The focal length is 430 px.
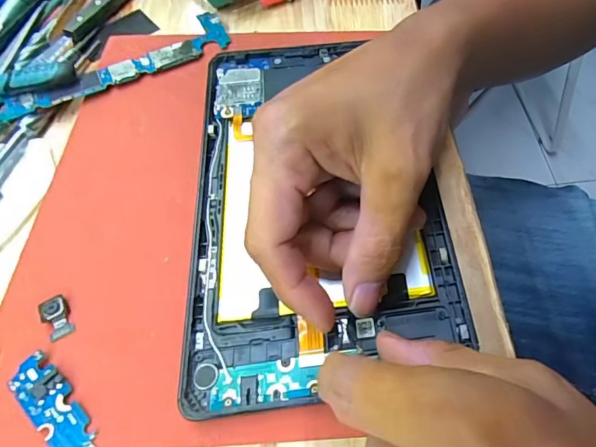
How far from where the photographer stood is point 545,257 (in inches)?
14.30

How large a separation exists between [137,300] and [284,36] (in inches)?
7.59

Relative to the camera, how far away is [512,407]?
0.316ft

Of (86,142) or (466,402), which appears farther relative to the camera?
(86,142)

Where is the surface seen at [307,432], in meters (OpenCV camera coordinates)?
(0.006, 0.082, 0.180)

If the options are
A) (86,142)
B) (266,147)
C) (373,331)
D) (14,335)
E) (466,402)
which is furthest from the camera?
(86,142)

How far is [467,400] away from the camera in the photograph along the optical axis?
0.099 meters

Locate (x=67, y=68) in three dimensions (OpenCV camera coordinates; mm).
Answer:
(-135, -94, 279)

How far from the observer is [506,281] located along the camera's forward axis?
0.373 meters

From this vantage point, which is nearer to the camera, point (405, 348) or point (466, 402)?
point (466, 402)

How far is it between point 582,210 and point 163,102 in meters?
0.365

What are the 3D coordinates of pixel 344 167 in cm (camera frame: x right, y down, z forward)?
(1.9, -2.2, 16.7)

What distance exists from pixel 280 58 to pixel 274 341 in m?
0.176

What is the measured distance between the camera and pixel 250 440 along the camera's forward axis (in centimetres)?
18.3

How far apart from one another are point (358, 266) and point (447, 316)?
0.052 metres

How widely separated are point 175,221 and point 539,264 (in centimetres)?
31.1

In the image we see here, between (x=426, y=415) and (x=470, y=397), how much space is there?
11mm

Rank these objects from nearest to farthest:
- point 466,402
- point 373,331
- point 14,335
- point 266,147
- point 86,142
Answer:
point 466,402, point 266,147, point 373,331, point 14,335, point 86,142

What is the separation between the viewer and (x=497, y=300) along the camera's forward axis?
19.7cm

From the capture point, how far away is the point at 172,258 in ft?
0.743

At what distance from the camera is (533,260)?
0.366 m

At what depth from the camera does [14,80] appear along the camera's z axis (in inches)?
10.87

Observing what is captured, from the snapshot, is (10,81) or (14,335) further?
(10,81)
